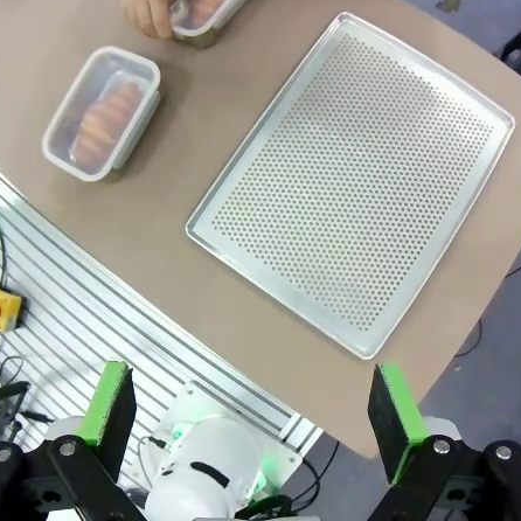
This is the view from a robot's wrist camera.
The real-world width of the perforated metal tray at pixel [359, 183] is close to 12 in.
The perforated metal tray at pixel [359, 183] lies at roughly 22 in from the camera.
